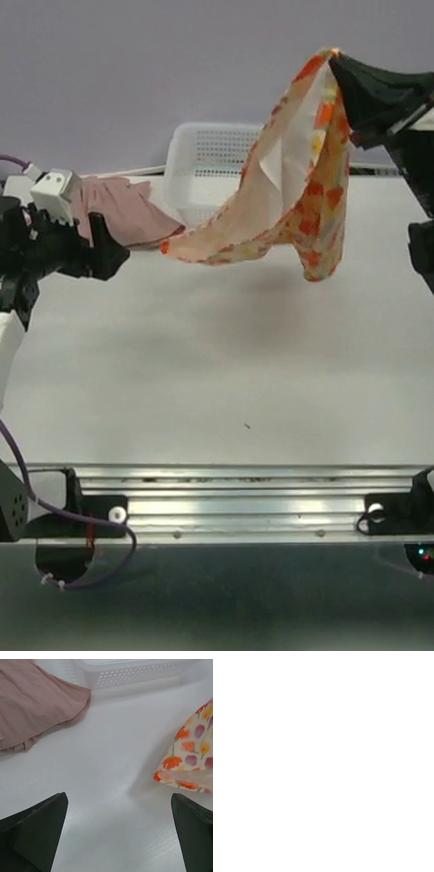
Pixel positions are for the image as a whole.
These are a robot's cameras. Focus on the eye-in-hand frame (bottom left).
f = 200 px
Side offset from my fingertips to the pink skirt seen at (10, 702)?
Answer:
18.2 cm to the left
remaining end effector advance to the pink skirt seen at (10, 702)?
Answer:
Approx. 21.0 cm
